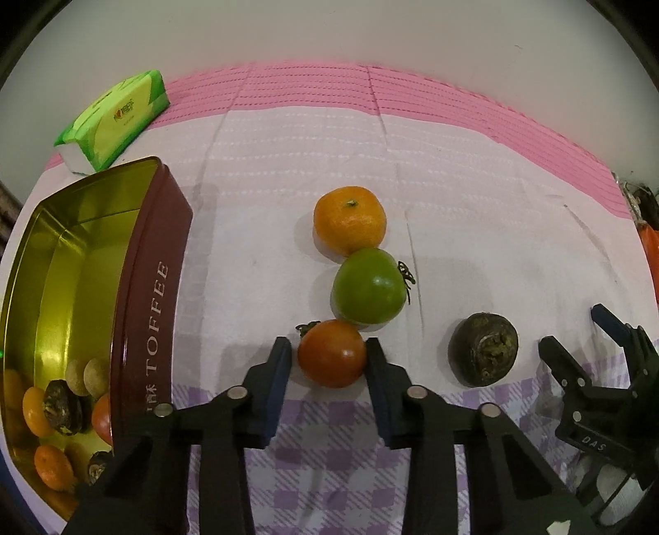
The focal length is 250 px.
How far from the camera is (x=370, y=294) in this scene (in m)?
0.11

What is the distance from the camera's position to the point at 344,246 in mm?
132

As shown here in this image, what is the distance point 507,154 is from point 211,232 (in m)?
0.30

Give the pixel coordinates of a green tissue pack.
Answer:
(113, 124)

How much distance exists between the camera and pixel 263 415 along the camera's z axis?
6.6cm

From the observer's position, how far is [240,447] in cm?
5.3

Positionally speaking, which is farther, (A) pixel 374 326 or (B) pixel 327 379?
(A) pixel 374 326

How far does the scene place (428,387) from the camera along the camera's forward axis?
0.12m

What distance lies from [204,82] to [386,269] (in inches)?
14.13

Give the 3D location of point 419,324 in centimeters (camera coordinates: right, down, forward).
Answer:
(5.2, 2.6, 13.6)

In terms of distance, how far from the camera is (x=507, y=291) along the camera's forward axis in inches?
5.78

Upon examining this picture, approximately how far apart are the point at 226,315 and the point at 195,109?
0.824 ft

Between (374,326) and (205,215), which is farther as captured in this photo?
(205,215)

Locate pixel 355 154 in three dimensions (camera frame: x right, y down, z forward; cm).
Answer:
(2.2, -10.0, 18.5)

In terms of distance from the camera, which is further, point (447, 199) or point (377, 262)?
point (447, 199)

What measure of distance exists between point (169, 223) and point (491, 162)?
11.09 inches

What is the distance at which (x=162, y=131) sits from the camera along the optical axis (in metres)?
0.20

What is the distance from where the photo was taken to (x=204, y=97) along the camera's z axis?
227 millimetres
